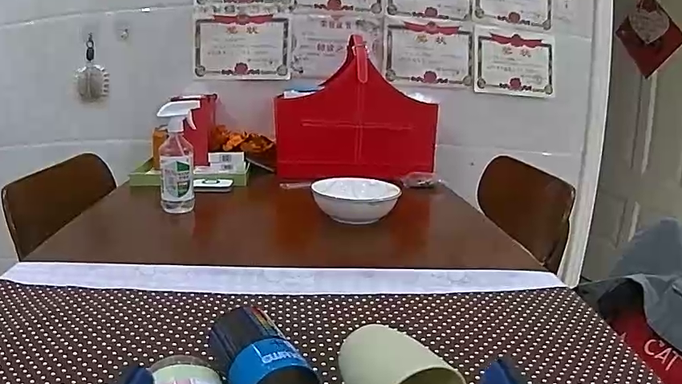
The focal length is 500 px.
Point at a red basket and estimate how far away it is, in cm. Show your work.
Location: (356, 134)
Opposite edges: (274, 111), (438, 111)
Apparent size = 438 - 274 = 164 px
Real size: about 41.8 cm
Distance from the camera = focal length * real size / apparent size = 500 * 41.8 / 164 = 127.4 cm
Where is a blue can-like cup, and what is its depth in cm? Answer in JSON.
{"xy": [268, 379], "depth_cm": 36.9}
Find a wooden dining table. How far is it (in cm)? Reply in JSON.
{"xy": [280, 238], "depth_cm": 81.9}
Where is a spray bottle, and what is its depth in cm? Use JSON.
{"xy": [176, 162], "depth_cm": 91.5}
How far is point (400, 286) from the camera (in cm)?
65.5
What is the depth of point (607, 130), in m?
2.272
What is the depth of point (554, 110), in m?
1.430
